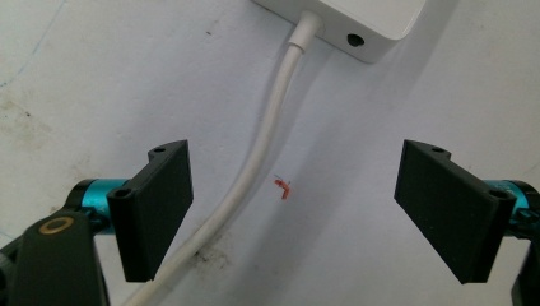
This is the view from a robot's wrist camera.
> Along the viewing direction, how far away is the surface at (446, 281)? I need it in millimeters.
It's roughly 152 mm from the lens.
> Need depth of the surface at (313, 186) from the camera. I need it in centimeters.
Estimated at 15.0 cm.
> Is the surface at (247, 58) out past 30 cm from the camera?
No.
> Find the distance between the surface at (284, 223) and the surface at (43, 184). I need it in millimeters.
130 mm
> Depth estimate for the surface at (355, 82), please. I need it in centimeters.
15.3 cm from the camera.
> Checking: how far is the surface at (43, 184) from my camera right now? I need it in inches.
5.7 in from the camera.
